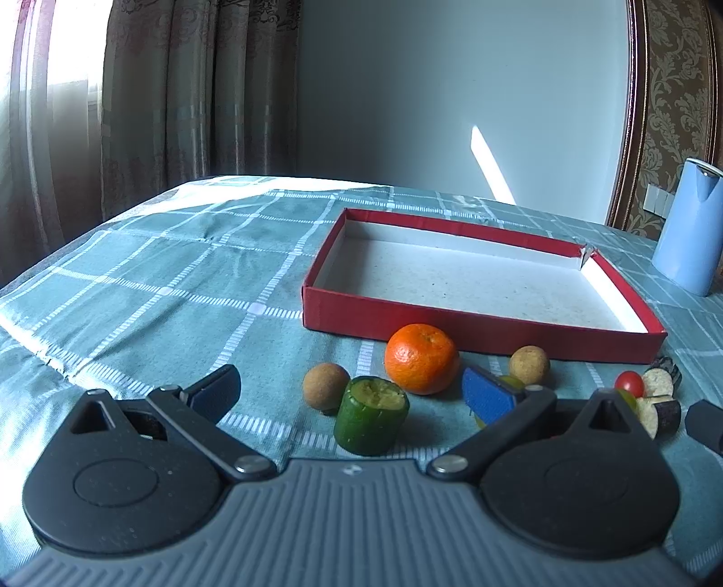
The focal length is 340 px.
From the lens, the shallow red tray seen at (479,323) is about 20.0cm away.
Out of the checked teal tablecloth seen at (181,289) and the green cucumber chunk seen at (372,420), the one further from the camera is the checked teal tablecloth.
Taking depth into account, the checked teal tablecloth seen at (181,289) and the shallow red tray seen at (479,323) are 23.2cm apart.
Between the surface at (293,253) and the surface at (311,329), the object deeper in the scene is the surface at (293,253).
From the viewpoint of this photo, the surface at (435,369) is 17.2cm away.
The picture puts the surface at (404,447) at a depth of 15.2cm.
